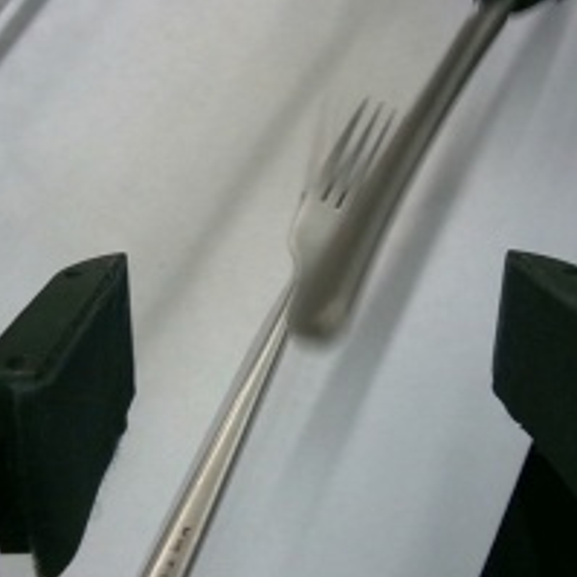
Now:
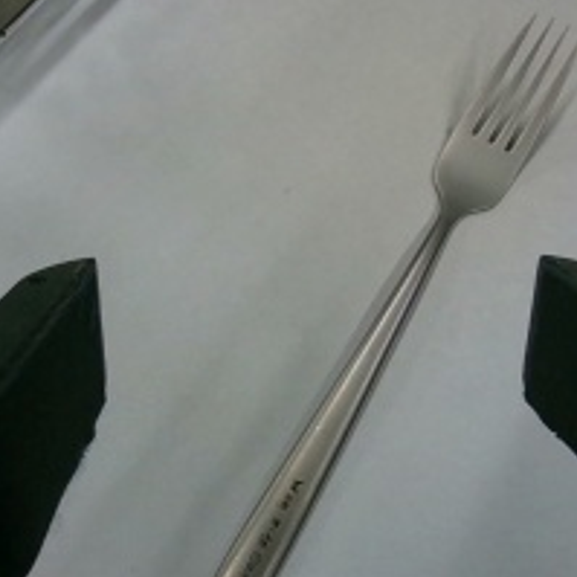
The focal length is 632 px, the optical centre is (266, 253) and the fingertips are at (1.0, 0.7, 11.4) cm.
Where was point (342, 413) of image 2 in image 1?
[220, 465]
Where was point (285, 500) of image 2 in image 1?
[177, 544]
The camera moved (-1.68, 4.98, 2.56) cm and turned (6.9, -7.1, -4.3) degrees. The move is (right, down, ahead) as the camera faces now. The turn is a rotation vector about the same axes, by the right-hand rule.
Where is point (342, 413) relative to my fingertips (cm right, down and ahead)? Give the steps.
Match in image 1: (220, 465)
Lens distortion: small
Corrected for the turn = (220, 465) rotated by (-6.9, 7.1, 4.3) degrees = (279, 552)
Shift in y = 552 - 413 = 139 px
Pixels from centre = 552 - 253 = 299 px
Depth = (focal length × move down - pixels from centre × move ahead) / shift = (632 × 4.98 - 299 × 2.56) / 139 = (3147.36 - 765.44) / 139 = 2381.92 / 139 = 17.1 cm
Right of the camera = (x - centre x) × depth / focal length = (342 - 266) × 17.1 / 632 = 2.1 cm
Down from the camera = (y - centre y) × depth / focal length = (413 - 253) × 17.1 / 632 = 4.3 cm
From the fingertips = (right, down, depth) - fingertips = (2.1, 4.3, 17.1) - (1.0, 0.7, 11.4) = (1.1, 3.6, 5.7) cm
Is that point where the fingertips would close? no
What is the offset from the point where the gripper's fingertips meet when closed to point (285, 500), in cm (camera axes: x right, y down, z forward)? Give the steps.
Match in image 1: (177, 544)
Lens distortion: small
Corrected for the turn = (177, 544) rotated by (-6.9, 7.1, 4.3) degrees = (227, 633)
Shift in y = 633 - 500 = 133 px
Pixels from centre = 633 - 253 = 380 px
Depth = (focal length × move down - pixels from centre × move ahead) / shift = (632 × 4.98 - 380 × 2.56) / 133 = (3147.36 - 972.8) / 133 = 2174.56 / 133 = 16.4 cm
Right of the camera = (x - centre x) × depth / focal length = (285 - 266) × 16.4 / 632 = 0.5 cm
Down from the camera = (y - centre y) × depth / focal length = (500 - 253) × 16.4 / 632 = 6.4 cm
From the fingertips = (right, down, depth) - fingertips = (0.5, 6.4, 16.4) - (1.0, 0.7, 11.4) = (-0.5, 5.7, 5.0) cm
Is that point where the fingertips would close? no
